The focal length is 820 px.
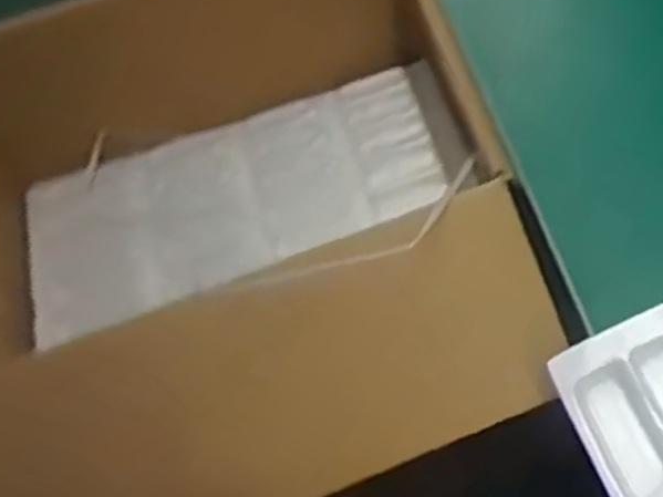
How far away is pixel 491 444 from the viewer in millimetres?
599

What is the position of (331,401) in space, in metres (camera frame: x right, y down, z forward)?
(0.007, 0.163, 0.916)

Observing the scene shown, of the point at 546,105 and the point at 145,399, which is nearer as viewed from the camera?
the point at 145,399

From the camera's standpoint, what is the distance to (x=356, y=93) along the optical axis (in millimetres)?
962

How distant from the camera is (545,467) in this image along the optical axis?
2.003 ft

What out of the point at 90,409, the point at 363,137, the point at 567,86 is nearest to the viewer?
the point at 90,409

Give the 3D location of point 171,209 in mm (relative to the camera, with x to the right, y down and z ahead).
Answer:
(-150, -40, 927)

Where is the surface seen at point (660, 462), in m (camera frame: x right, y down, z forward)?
(0.216, 0.144, 0.512)

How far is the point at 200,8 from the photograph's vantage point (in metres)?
0.851

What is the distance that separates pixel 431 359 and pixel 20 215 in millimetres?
432

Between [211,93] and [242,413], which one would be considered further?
[211,93]

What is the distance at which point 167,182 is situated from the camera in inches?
37.23

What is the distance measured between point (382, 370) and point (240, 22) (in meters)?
0.388

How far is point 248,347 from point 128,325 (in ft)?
0.443

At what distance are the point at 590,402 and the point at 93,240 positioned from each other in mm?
562

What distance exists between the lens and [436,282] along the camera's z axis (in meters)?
0.901

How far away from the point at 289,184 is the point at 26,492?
359mm

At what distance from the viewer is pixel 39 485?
0.760 metres

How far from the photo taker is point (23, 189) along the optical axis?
926 mm

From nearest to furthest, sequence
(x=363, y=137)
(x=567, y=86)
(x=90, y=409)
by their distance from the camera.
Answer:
(x=90, y=409) → (x=567, y=86) → (x=363, y=137)

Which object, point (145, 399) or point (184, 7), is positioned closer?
point (145, 399)

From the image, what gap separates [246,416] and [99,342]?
0.209m

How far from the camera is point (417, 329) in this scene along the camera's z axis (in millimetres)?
923
